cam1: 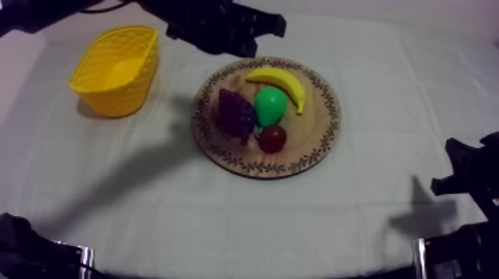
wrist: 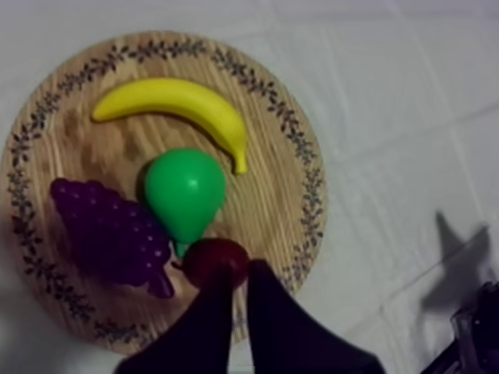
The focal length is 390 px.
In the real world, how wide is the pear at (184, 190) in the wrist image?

67 millimetres

